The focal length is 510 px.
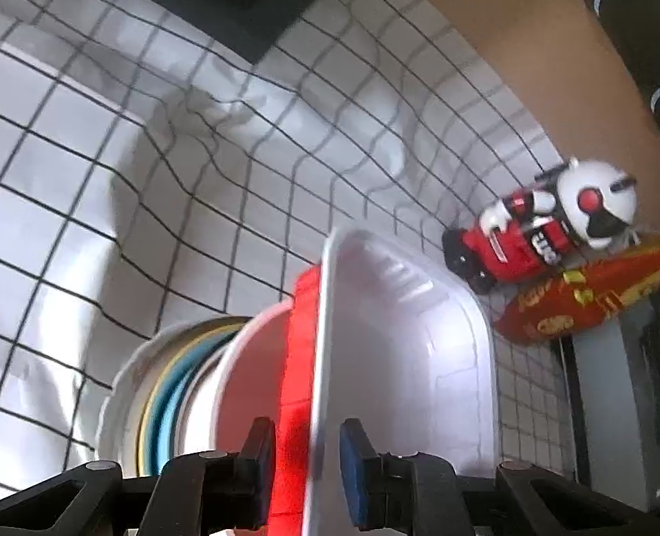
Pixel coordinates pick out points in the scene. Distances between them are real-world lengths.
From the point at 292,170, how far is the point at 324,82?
0.298ft

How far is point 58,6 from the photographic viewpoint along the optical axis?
1.047 ft

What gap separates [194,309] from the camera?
33.4cm

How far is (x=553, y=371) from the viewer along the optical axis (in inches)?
28.74

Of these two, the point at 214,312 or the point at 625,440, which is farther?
the point at 625,440

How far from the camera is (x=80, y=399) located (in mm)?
249

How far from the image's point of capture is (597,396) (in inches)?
25.92

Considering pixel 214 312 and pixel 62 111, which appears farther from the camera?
pixel 214 312

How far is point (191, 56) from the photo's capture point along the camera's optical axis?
0.394 m

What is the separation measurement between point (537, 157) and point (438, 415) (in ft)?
1.559

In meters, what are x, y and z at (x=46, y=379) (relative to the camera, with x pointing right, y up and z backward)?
(-0.152, -0.058, -0.239)

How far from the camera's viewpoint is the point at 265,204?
0.423 meters

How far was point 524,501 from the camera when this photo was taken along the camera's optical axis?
0.076 meters

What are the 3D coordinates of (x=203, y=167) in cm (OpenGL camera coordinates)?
(-9.6, 7.8, -37.6)

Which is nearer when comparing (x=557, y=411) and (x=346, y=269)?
(x=346, y=269)

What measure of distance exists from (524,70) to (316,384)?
0.480 metres

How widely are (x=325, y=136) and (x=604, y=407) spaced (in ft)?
1.788

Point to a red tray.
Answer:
(299,334)
